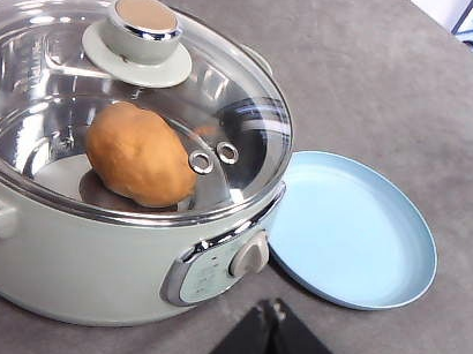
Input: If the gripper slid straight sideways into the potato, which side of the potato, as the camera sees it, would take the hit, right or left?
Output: right
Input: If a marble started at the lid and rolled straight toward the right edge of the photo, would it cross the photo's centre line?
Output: yes
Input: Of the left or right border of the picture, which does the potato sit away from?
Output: right
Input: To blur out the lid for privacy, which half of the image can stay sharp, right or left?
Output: right
